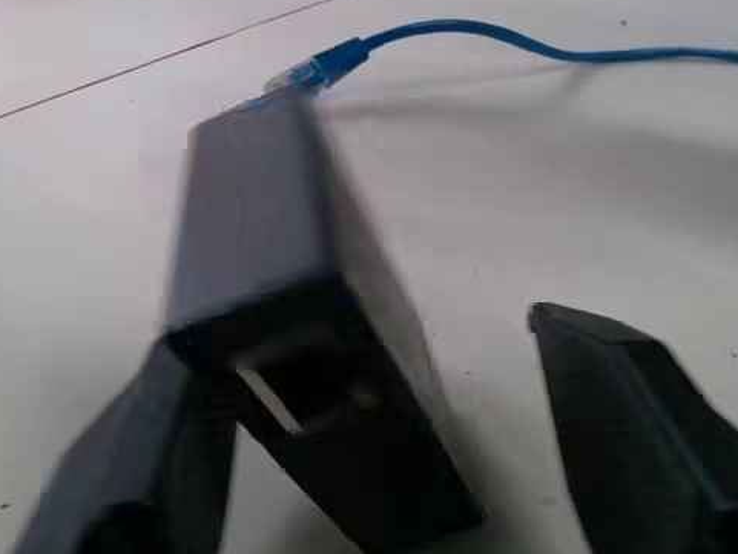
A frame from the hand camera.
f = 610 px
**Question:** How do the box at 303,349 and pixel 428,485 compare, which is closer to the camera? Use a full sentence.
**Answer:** Between the box at 303,349 and pixel 428,485, the lens is nearest to the box at 303,349.

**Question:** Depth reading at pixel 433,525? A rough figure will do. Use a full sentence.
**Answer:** Measured from the camera, pixel 433,525 is 9 centimetres away.

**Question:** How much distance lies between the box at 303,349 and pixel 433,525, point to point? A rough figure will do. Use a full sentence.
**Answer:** A string stretched from the box at 303,349 to pixel 433,525 would measure 4 centimetres.

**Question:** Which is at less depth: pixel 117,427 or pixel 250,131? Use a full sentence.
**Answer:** Between pixel 117,427 and pixel 250,131, the one more in the foreground is pixel 117,427.

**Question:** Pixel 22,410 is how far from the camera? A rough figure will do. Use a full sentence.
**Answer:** The distance between the lens and pixel 22,410 is 11 centimetres.

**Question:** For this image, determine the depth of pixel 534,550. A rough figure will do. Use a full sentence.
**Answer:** Along the camera's viewing axis, pixel 534,550 is 9 centimetres out.

